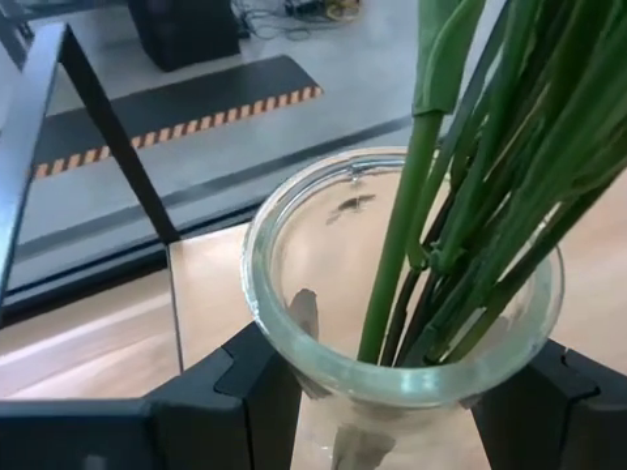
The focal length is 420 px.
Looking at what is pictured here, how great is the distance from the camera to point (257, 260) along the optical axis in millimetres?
78

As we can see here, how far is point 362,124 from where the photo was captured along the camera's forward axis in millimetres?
1959

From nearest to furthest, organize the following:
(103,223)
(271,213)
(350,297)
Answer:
(271,213)
(350,297)
(103,223)

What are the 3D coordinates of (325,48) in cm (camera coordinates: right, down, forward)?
(7.6, -108.4, 246.8)

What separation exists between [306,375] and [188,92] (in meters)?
2.34

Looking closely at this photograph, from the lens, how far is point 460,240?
68 millimetres

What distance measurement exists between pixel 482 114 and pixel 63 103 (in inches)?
105.34

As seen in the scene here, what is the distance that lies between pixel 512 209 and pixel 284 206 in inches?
1.81

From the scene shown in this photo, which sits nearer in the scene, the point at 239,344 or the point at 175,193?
the point at 239,344

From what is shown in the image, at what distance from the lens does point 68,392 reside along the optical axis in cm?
26.8

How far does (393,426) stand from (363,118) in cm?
202.6

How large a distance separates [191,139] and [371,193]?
1.99m

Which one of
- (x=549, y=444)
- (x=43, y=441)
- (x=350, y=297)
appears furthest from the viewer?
(x=350, y=297)

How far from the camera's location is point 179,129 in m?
2.01

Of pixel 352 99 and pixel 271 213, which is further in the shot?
pixel 352 99

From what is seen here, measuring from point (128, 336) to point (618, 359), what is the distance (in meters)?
0.32

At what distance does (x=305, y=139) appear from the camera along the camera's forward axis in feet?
6.29

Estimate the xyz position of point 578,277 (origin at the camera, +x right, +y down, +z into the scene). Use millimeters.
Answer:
(197, 32, 300)

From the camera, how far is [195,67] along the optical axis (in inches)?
92.85

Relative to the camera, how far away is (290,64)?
2.31 metres

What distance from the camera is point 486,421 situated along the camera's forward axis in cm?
8.2

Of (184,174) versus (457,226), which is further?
(184,174)

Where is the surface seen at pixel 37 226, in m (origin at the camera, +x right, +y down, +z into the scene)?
(-1.077, -0.033, 1.719)
